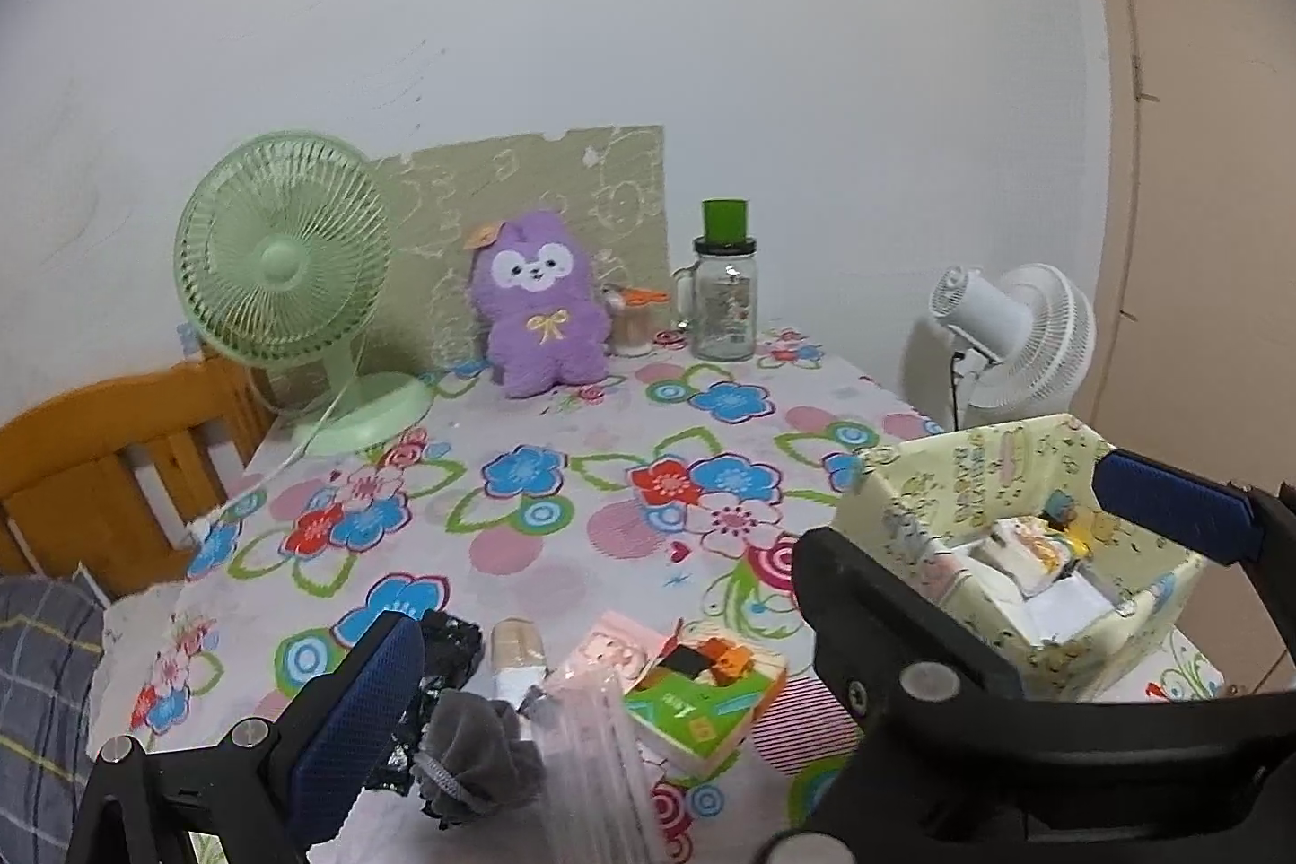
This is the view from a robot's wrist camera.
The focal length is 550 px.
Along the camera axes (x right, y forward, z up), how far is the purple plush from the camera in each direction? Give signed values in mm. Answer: (-128, 569, 186)
